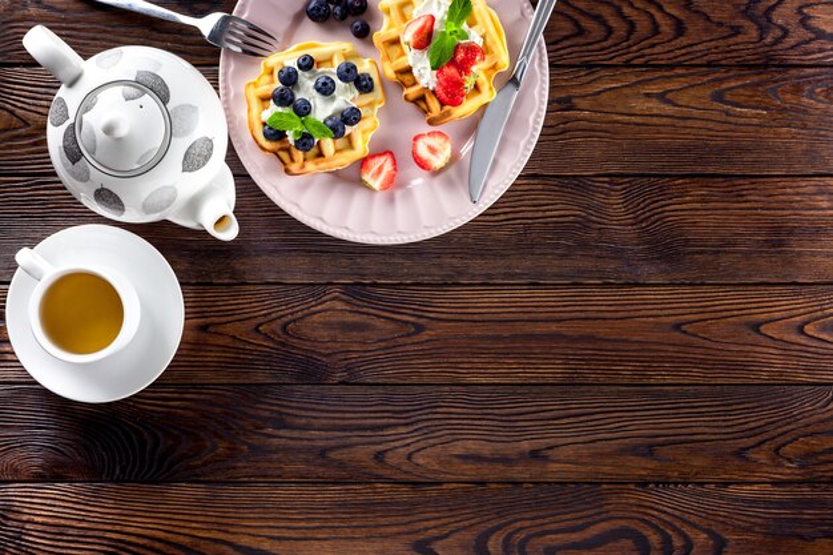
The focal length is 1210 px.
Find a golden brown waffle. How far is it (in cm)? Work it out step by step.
Position in the image: (324, 147)
Endpoints: (296, 45), (335, 168)
Span in pixels = sqrt((335 - 296)^2 + (168 - 45)^2) = 129 px
Actual span ≈ 11.2 cm
Distance = focal length * actual span / span in pixels = 1210 * 11.2 / 129 = 105.1 cm
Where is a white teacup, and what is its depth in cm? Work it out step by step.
Position in the image: (51, 280)
Endpoints: (15, 258), (132, 338)
Span in pixels = sqrt((132 - 15)^2 + (338 - 258)^2) = 142 px
Actual span ≈ 11.9 cm
Distance = focal length * actual span / span in pixels = 1210 * 11.9 / 142 = 101.4 cm
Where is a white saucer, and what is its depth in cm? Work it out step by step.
Position in the image: (147, 336)
Endpoints: (71, 398), (135, 234)
Span in pixels = sqrt((135 - 71)^2 + (398 - 234)^2) = 176 px
Actual span ≈ 15.5 cm
Distance = focal length * actual span / span in pixels = 1210 * 15.5 / 176 = 106.6 cm
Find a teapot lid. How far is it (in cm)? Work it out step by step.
Position in the image: (123, 128)
Endpoints: (93, 89), (152, 167)
Span in pixels = sqrt((152 - 93)^2 + (167 - 89)^2) = 98 px
Actual span ≈ 7.3 cm
Distance = focal length * actual span / span in pixels = 1210 * 7.3 / 98 = 90.1 cm
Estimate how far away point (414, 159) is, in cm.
108.7
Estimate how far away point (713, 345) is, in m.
1.148
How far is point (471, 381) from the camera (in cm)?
114.0
